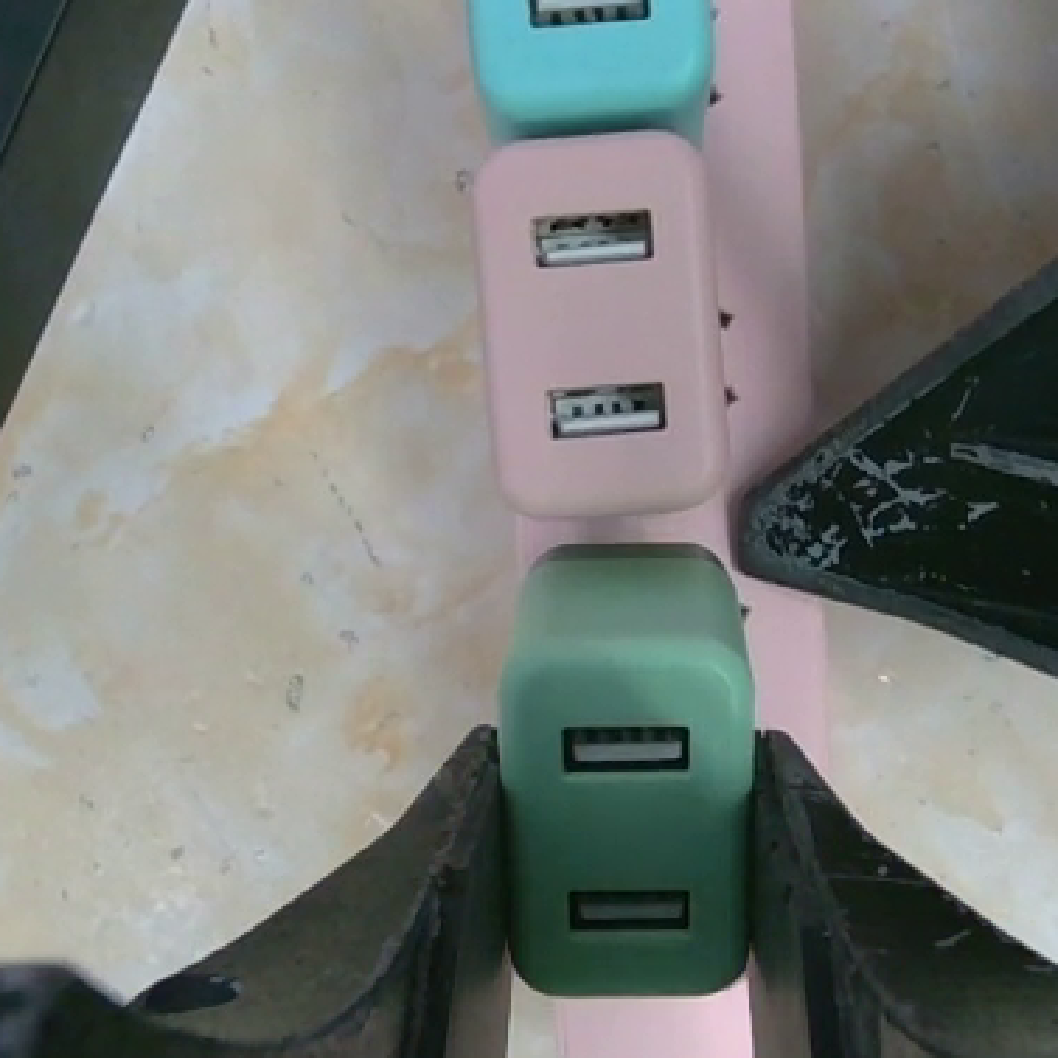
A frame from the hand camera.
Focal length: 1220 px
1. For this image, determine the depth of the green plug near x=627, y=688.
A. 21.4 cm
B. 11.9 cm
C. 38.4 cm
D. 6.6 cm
B
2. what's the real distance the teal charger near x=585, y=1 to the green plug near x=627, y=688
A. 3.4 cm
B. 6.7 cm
B
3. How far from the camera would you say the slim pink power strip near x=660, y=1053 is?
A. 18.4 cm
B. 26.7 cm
A
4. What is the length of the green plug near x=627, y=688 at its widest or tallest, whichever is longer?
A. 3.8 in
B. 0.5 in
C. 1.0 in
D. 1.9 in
D
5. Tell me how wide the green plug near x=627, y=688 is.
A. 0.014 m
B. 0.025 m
B
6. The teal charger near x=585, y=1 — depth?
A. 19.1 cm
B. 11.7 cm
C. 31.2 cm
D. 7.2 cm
B
